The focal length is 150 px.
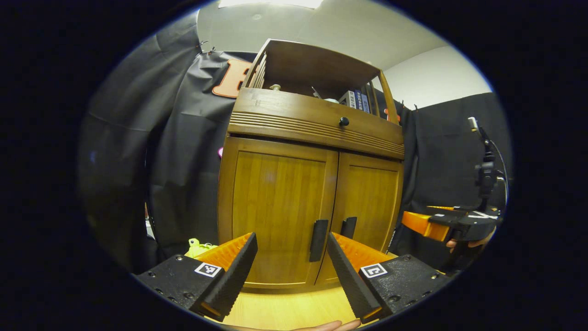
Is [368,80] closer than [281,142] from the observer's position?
No

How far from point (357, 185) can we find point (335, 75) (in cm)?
64.1

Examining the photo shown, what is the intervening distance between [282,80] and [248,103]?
53.8 centimetres

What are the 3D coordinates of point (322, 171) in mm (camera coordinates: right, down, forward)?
(71, 8, 339)

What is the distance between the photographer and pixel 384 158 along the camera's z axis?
0.391 m

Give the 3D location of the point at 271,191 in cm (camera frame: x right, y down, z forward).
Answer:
(-4.6, 5.7, 31.2)

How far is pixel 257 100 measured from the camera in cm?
31.3

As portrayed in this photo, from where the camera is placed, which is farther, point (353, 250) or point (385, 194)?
point (385, 194)

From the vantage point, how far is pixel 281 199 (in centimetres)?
31.5

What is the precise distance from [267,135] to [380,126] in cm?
34.5

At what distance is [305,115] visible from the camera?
0.334 m

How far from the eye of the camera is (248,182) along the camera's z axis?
30.1 cm

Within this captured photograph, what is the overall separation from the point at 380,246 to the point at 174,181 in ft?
2.768

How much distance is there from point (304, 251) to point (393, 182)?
360mm

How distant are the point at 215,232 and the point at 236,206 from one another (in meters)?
0.506

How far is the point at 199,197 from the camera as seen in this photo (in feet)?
1.925

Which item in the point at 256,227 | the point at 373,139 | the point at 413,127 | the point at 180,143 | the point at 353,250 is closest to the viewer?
the point at 353,250

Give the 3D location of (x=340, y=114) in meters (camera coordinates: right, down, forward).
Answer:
(0.128, -0.164, 0.357)

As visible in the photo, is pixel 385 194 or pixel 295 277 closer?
pixel 295 277

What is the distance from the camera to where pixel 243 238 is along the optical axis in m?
0.128

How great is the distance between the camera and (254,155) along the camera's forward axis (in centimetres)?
30.8

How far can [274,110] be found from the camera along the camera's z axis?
0.319m

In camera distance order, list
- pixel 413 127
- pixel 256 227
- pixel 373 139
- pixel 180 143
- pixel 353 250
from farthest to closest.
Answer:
pixel 413 127
pixel 180 143
pixel 373 139
pixel 256 227
pixel 353 250
